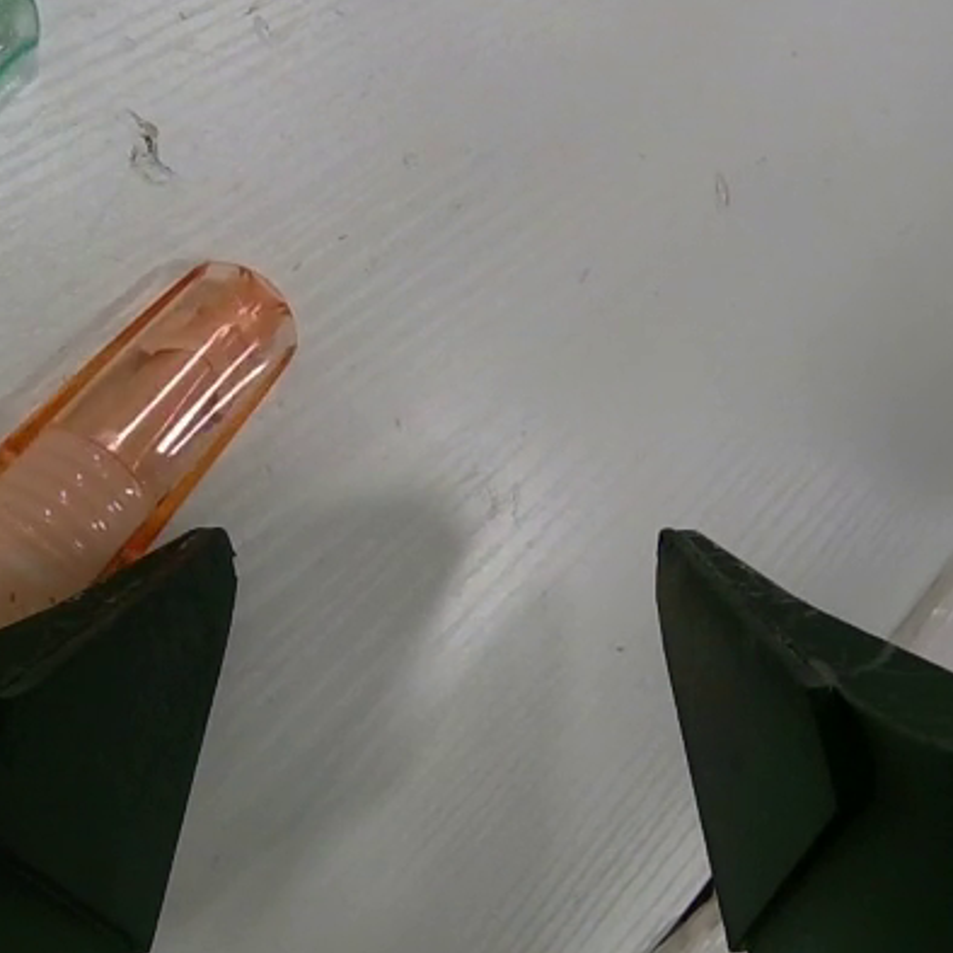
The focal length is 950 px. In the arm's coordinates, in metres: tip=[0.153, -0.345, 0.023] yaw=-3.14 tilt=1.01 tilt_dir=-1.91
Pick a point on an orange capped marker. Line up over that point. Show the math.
Orange capped marker: at (56, 482)
Going straight down, the gripper lands at: (387, 543)
Error right in the image ≈ -0.055 m
Error up in the image ≈ 0.011 m
Image right, in the arm's axes = (cos(yaw), sin(yaw)) = (cos(-3.14), sin(-3.14)) = (-1.000, -0.002)
Image up, in the arm's axes = (-sin(yaw), cos(yaw)) = (0.002, -1.000)
Move = error right × image right + error up × image up = -0.055 × (-1.000, -0.002) + 0.011 × (0.002, -1.000) = (0.055, -0.011) m
Goal = tip + move = (0.153, -0.345) + (0.055, -0.011) = (0.208, -0.356) m
Length of the move = √(0.055² + (-0.011)²) = 0.056 m
Lined up to begin with (within 0.02 m)? 0.056 ≥ 0.02, so no
